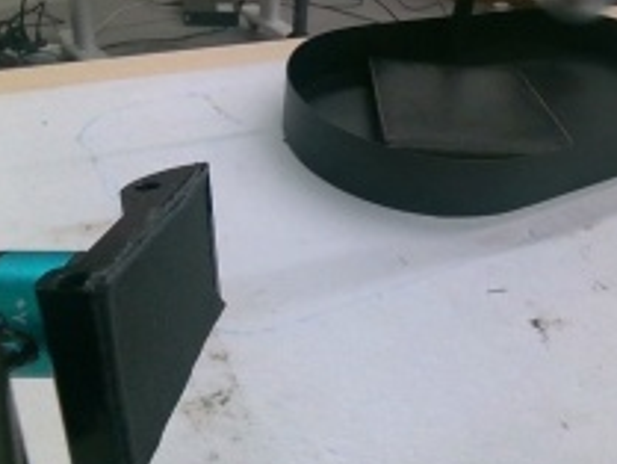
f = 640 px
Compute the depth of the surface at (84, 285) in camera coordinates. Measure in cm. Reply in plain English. That's 7.4 cm.
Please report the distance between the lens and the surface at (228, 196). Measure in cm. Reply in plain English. Around 28.7 cm.
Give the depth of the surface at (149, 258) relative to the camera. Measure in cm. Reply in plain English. Roughly 8.4 cm from the viewpoint.
